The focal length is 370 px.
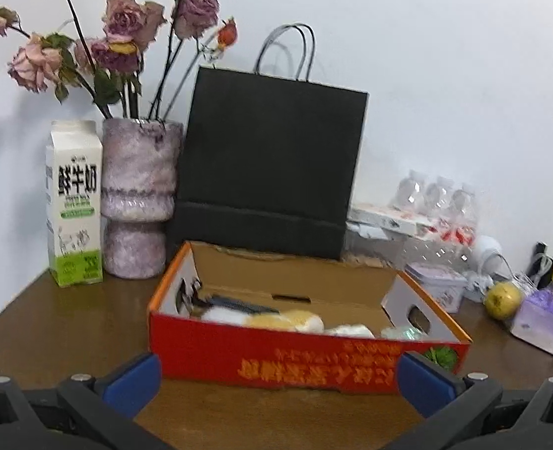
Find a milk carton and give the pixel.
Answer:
(75, 203)

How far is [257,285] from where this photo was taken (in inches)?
21.25

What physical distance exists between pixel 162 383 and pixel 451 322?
1.045 feet

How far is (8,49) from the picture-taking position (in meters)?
0.511

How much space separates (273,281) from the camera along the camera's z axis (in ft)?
1.769

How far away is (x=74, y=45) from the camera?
1.463 ft

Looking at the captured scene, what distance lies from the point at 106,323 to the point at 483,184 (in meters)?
0.725

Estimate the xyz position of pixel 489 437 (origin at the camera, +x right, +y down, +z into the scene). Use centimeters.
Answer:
(4.4, 4.2, 5.7)

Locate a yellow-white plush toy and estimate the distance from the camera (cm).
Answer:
(276,318), 36.2 cm

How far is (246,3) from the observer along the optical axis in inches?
21.98

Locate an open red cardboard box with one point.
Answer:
[307, 359]

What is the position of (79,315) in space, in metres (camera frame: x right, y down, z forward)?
(-0.245, 0.107, 0.402)

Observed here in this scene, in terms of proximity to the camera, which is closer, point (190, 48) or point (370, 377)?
point (370, 377)

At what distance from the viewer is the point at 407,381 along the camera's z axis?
120 millimetres

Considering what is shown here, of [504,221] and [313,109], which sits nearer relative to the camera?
[313,109]

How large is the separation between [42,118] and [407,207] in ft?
2.262

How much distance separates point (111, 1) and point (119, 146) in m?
0.203

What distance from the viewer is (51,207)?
43.8 centimetres

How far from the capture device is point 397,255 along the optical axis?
58.4cm

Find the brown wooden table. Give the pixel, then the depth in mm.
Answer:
(58,329), 361 mm

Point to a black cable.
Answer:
(227,303)

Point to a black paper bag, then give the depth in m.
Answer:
(272, 170), 0.524 m

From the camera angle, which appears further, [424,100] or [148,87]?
[424,100]
